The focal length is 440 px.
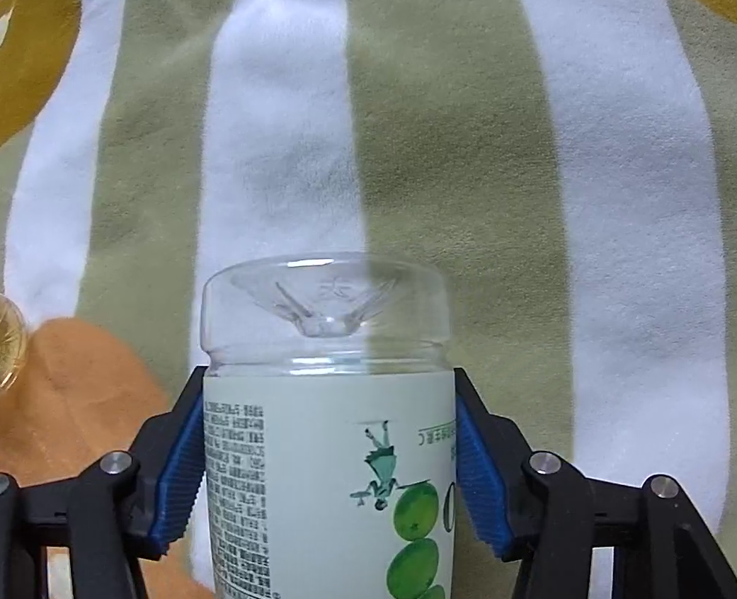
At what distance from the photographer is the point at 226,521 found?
0.265ft

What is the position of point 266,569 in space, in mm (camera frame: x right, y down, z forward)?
(-19, 55, 73)

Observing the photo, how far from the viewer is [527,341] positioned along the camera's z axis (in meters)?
0.147

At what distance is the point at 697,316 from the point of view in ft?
0.438

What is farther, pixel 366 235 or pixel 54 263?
pixel 54 263

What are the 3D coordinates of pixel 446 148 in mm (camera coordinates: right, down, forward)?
(29, -54, 149)

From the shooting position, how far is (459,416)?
98 mm

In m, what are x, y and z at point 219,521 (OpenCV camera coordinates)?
(-0.032, 0.050, 0.083)

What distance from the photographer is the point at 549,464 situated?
3.07 inches

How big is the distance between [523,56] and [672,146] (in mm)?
68

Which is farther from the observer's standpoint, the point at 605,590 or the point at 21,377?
the point at 21,377

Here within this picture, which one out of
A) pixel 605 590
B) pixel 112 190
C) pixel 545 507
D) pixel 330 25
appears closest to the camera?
pixel 545 507

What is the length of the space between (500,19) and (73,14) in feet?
0.883

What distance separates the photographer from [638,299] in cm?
13.9

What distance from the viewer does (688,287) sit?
0.134 meters

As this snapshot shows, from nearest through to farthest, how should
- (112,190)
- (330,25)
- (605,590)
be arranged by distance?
(605,590), (330,25), (112,190)

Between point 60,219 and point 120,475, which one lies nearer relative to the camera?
point 120,475

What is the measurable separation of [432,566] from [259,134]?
16.2 cm

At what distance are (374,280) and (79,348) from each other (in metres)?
0.165

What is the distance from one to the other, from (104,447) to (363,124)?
178 mm

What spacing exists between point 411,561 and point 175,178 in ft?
0.565

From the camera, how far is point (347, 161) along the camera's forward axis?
0.157 metres

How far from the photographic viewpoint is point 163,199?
0.571 ft
